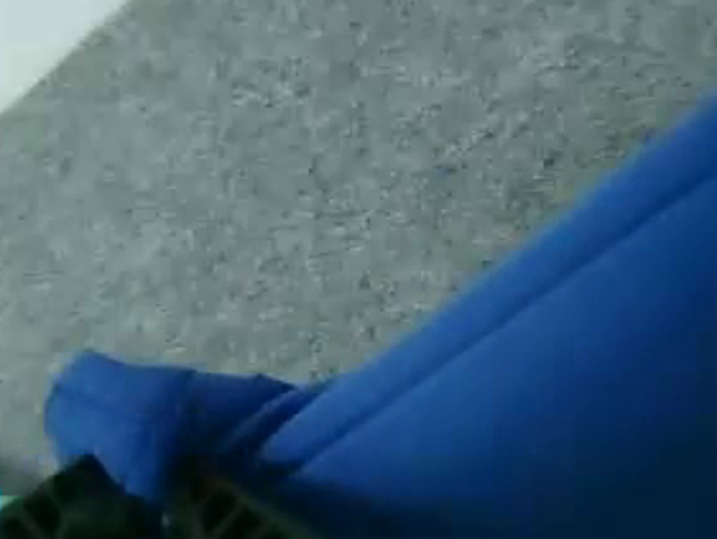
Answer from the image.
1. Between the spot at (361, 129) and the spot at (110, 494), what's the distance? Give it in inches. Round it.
~12 in
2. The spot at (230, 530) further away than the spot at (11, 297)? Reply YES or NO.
NO
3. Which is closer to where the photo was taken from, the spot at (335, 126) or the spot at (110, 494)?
the spot at (110, 494)
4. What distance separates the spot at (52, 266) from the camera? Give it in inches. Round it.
~17 in
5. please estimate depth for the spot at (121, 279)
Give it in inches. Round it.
~17 in
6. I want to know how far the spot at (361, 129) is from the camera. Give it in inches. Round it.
~16 in
